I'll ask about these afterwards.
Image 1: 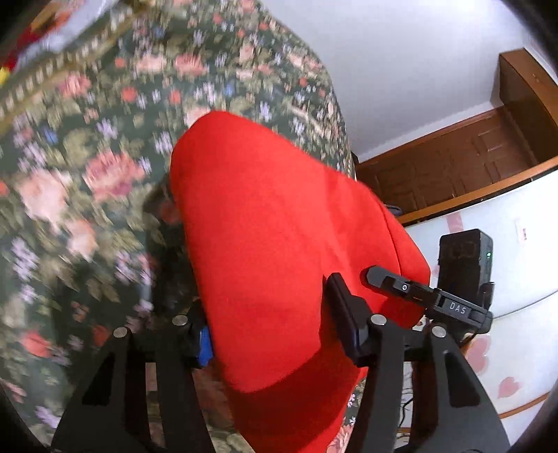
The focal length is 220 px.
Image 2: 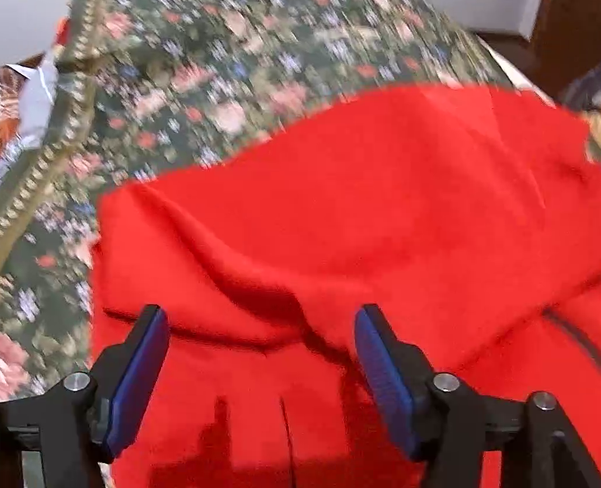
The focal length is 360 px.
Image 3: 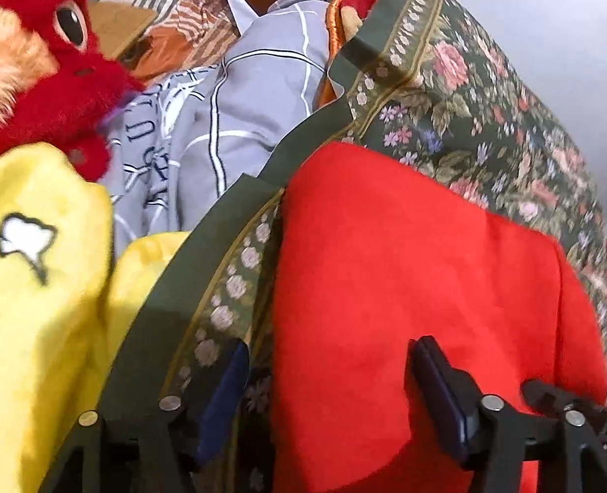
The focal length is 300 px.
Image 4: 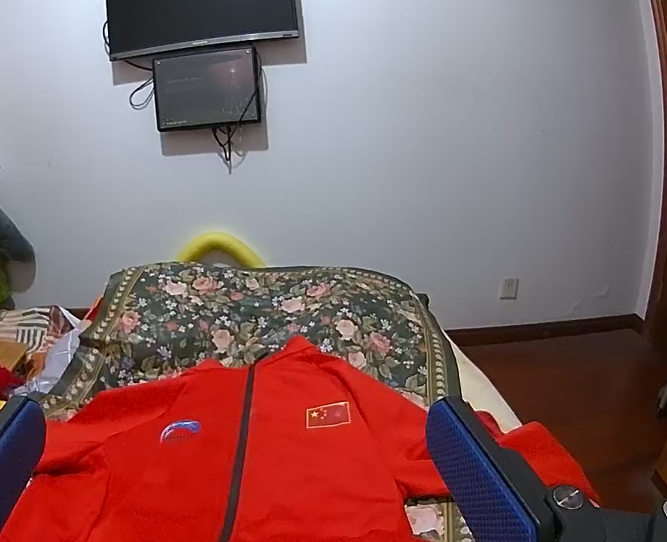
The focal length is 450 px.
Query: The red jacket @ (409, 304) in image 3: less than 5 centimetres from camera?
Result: No.
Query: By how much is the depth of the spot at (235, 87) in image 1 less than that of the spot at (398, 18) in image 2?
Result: 23.4 centimetres.
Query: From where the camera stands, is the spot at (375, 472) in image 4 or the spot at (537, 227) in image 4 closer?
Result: The spot at (375, 472) in image 4.
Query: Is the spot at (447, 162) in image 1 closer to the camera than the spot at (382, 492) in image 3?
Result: No.
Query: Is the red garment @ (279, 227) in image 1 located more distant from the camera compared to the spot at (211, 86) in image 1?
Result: No.
